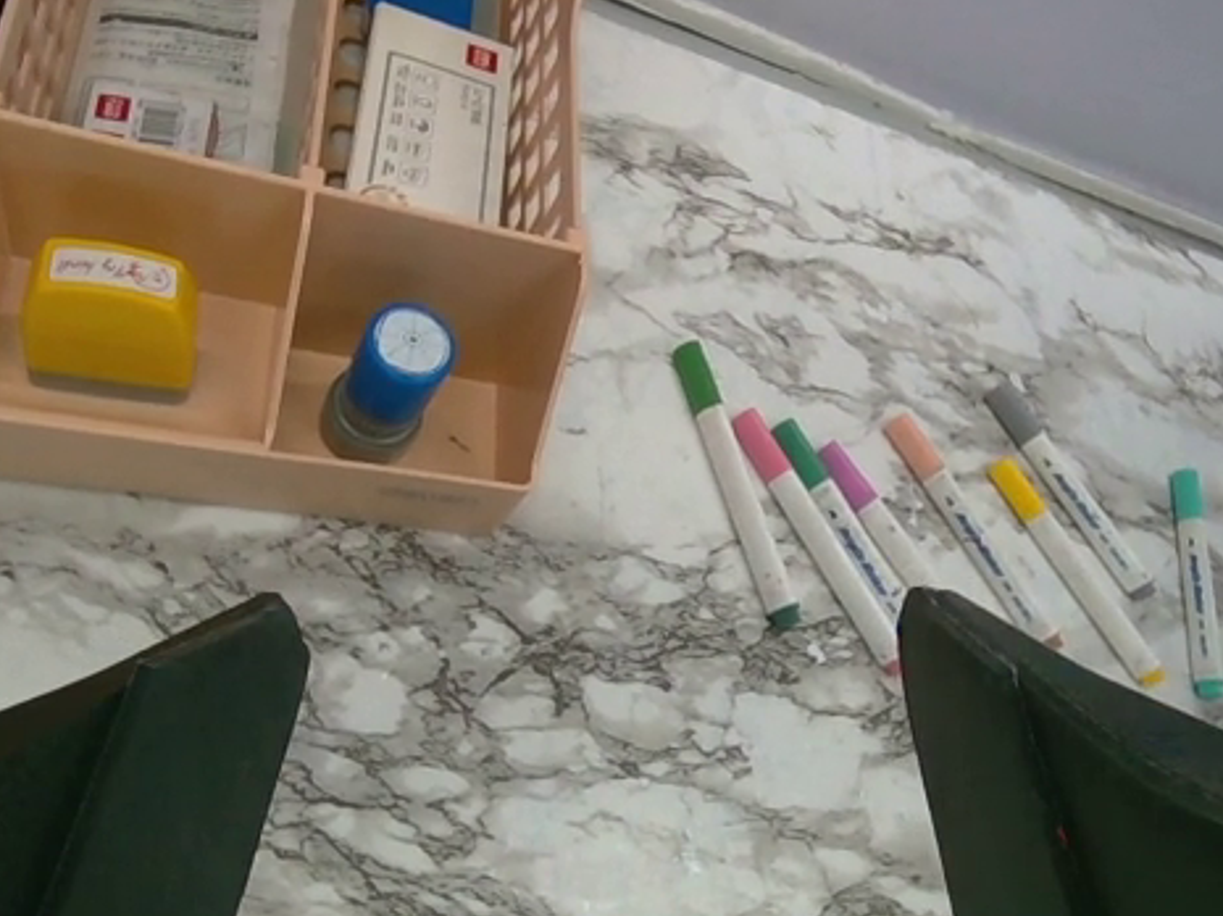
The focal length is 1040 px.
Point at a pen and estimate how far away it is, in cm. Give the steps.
Location: (1021, 496)
Opposite edges: (996, 461), (1157, 683)
Span in pixels = sqrt((1157 - 996)^2 + (683 - 461)^2) = 274 px
Actual span ≈ 12.3 cm
Depth = focal length * actual span / span in pixels = 1040 * 12.3 / 274 = 46.7 cm
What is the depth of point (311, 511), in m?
0.338
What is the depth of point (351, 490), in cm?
32.4
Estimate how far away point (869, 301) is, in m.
0.498
